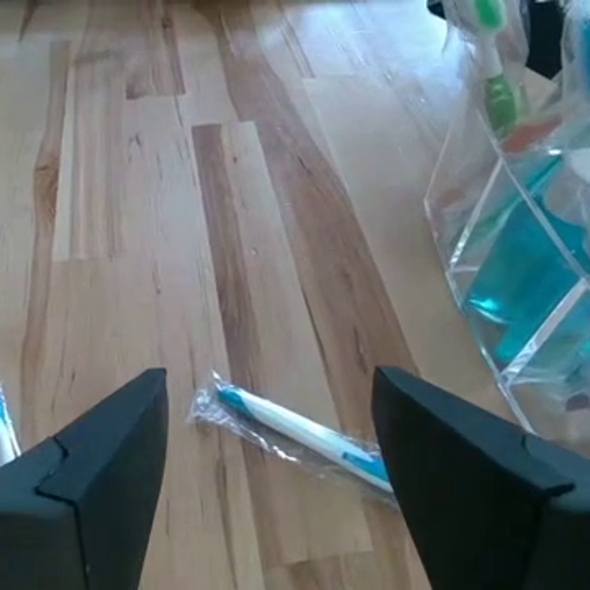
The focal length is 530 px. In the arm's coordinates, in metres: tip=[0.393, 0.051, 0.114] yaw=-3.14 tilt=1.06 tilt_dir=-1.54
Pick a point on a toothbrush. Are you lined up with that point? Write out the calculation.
Toothbrush: at (295, 426)
Going straight down, the gripper lands at: (270, 552)
Gap right in the image: about 0.012 m
Gap up in the image: about 0.047 m
Image right, in the arm's axes = (cos(yaw), sin(yaw)) = (cos(-3.14), sin(-3.14)) = (-1.000, -0.002)
Image up, in the arm's axes = (-sin(yaw), cos(yaw)) = (0.002, -1.000)
Move = gap right * image right + gap up * image up = 0.012 * (-1.000, -0.002) + 0.047 * (0.002, -1.000) = (-0.012, -0.047) m
Target = tip + move = (0.393, 0.051) + (-0.012, -0.047) = (0.381, 0.004) m
Length of the move = sqrt((-0.012)^2 + (-0.047)^2) = 0.049 m
Lined up (within 0.02 m)? 0.049 >= 0.02, so no
